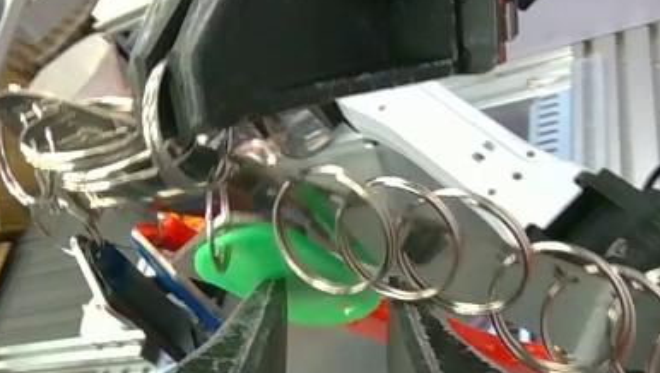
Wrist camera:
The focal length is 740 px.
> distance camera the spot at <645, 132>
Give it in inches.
It's 24.0in away.
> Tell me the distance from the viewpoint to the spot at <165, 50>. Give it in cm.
It's roughly 11.6cm from the lens.
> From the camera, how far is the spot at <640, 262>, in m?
Approximately 0.399m.
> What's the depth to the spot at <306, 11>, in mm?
It's 140mm away.
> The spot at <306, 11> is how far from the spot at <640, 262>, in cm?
That's roughly 32.1cm.
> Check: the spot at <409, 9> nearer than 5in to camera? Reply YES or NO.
NO
